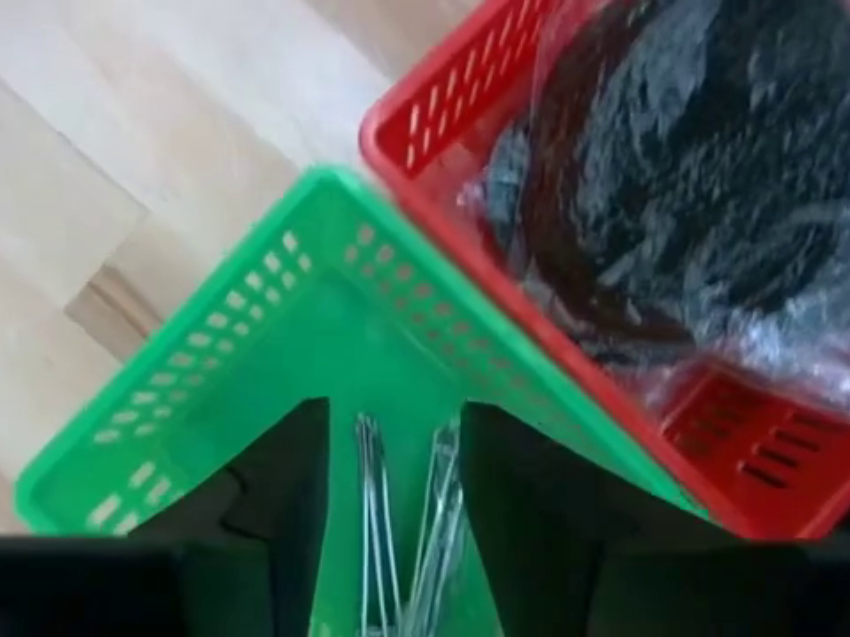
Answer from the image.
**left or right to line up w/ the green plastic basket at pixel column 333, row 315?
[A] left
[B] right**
A

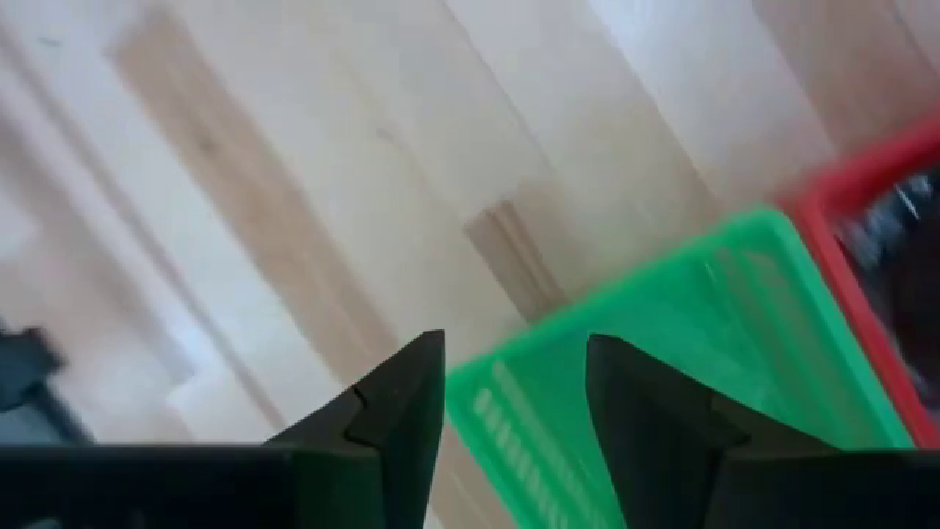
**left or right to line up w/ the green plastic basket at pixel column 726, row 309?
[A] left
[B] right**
B

